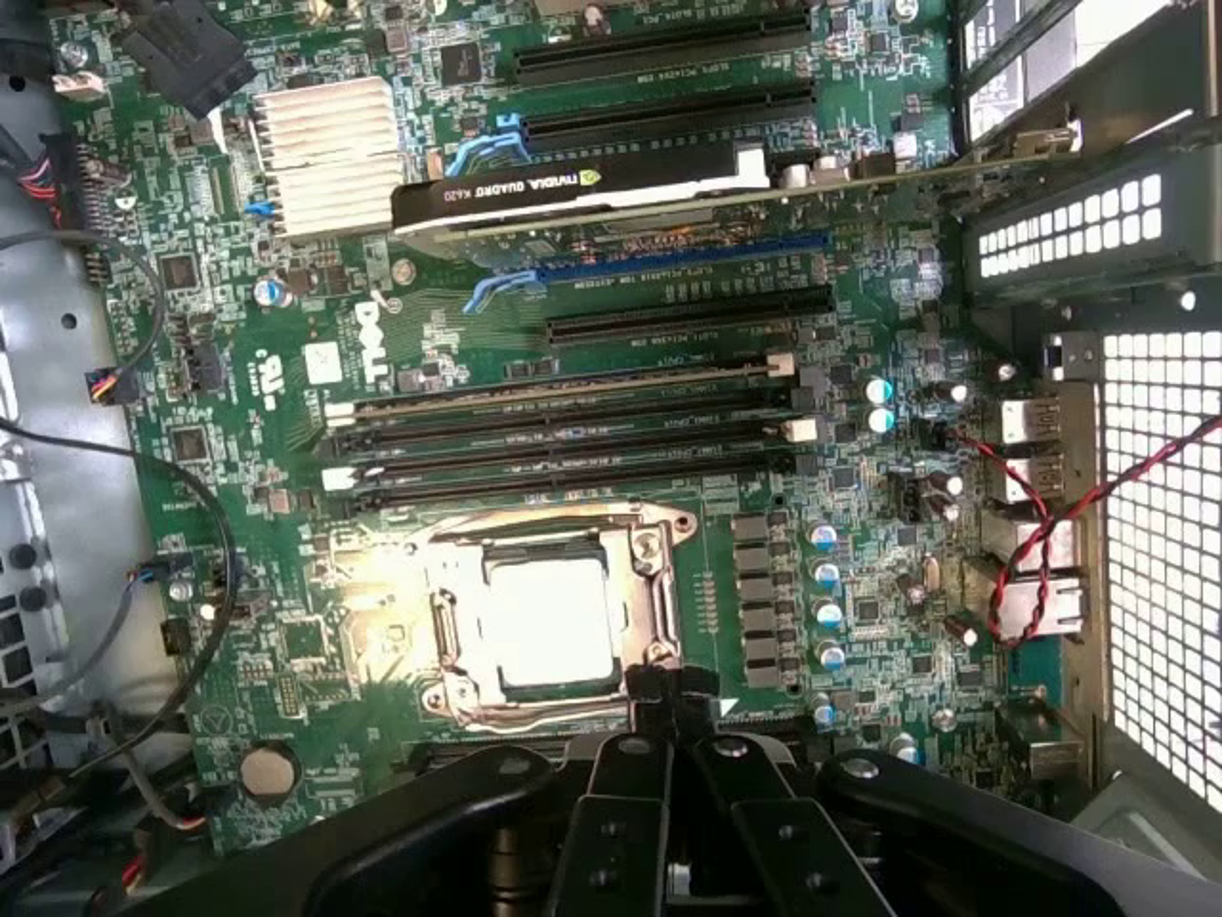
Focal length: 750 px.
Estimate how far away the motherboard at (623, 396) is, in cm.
25.6
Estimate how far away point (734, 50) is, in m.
0.227
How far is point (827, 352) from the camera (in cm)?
24.3
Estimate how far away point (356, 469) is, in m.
0.246
